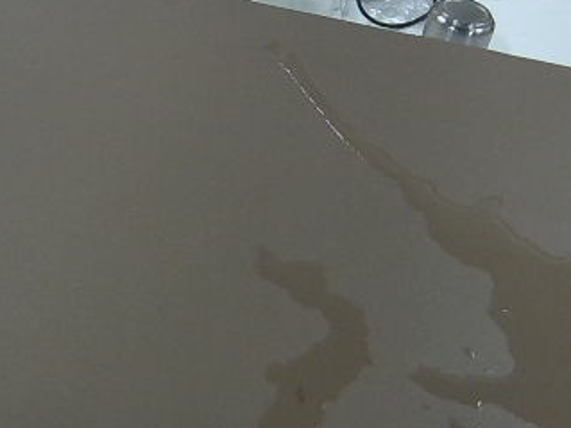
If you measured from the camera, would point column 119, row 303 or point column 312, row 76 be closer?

point column 119, row 303

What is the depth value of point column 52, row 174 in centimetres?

40.2

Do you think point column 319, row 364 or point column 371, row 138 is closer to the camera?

point column 319, row 364

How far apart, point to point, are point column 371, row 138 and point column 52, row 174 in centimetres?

17.5

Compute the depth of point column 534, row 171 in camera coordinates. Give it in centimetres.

47.1

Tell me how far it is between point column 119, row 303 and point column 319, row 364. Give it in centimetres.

8.9

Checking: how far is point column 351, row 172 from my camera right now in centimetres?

44.3

